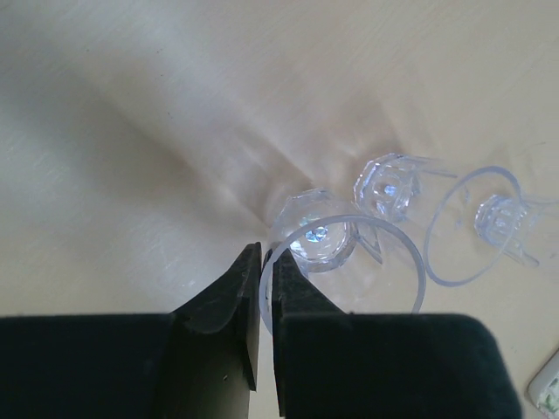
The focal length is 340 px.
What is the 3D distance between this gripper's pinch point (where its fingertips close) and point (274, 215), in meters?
0.055

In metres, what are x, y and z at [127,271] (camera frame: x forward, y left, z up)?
(0.179, 0.081, -0.030)

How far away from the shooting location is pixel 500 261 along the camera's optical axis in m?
0.313

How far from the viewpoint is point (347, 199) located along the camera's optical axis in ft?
0.712

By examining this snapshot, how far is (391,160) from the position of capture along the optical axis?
0.221m

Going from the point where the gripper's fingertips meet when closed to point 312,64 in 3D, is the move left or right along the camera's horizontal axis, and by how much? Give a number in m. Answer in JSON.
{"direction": "right", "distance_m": 0.022}

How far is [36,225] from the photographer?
155 mm

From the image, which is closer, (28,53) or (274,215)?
(28,53)

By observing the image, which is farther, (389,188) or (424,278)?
(424,278)

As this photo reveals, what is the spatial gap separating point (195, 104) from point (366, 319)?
15.3cm

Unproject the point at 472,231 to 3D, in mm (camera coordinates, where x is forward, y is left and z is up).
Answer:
(280, -157, -14)

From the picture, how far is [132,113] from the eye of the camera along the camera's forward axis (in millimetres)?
154

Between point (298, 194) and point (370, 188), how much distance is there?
0.051 m

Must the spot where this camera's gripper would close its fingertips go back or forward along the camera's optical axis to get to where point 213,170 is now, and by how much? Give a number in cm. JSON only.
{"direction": "forward", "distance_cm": 2.9}

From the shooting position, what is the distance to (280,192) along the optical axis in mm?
198

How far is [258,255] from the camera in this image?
13.1 cm

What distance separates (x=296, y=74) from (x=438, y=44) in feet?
0.315

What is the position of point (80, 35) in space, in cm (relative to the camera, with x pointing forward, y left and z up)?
(13.7, 8.2, 7.3)

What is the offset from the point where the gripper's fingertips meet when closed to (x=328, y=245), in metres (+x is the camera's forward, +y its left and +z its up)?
(0.063, -0.035, -0.003)

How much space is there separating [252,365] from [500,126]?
0.252 metres

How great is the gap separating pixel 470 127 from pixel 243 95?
0.167m

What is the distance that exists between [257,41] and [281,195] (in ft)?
0.268

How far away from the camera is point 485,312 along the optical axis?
0.334m

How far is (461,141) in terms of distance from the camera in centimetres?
24.0

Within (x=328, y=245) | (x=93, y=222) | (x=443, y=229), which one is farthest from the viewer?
(x=443, y=229)

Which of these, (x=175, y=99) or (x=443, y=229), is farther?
(x=443, y=229)

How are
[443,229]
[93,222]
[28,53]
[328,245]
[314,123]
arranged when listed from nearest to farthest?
[28,53] → [93,222] → [314,123] → [328,245] → [443,229]
